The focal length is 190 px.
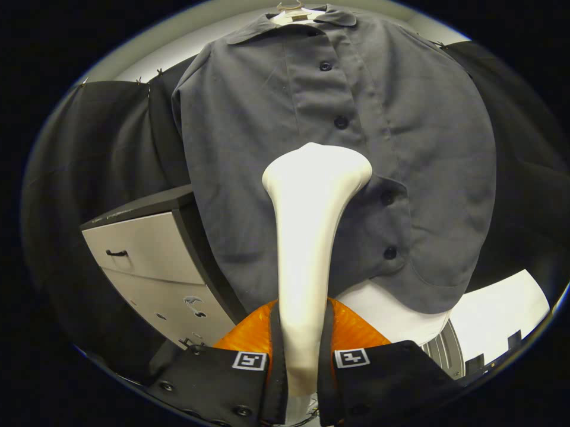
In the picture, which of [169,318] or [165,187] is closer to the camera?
[169,318]

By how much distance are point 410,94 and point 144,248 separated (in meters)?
0.538

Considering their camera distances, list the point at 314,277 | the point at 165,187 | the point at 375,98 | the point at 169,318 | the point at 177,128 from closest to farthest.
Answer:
the point at 314,277 < the point at 375,98 < the point at 169,318 < the point at 177,128 < the point at 165,187

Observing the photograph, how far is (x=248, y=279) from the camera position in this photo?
0.252 meters

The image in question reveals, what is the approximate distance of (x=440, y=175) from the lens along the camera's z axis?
0.586 ft

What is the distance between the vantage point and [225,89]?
0.207 meters

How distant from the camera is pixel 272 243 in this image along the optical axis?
0.246m

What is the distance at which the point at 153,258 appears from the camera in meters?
0.305

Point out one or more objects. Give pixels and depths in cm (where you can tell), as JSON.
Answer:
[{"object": "hanger", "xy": [291, 10]}, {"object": "white garment steamer", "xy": [307, 237], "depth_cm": 11.8}, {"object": "pale cabinet", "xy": [154, 261], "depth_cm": 30.9}, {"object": "grey button-up shirt", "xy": [334, 101], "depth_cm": 18.9}]

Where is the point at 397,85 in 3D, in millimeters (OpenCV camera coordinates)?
(147, -204, 165)

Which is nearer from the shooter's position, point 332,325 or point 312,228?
point 332,325

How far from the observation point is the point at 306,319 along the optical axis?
0.319 feet

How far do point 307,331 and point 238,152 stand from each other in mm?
230

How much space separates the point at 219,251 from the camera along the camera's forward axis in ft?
0.791

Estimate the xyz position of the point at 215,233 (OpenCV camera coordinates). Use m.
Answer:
(-0.090, 0.030, 0.235)

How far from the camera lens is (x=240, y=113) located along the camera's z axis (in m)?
0.215

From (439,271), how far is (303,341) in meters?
0.230

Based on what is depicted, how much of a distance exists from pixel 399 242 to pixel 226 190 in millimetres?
237
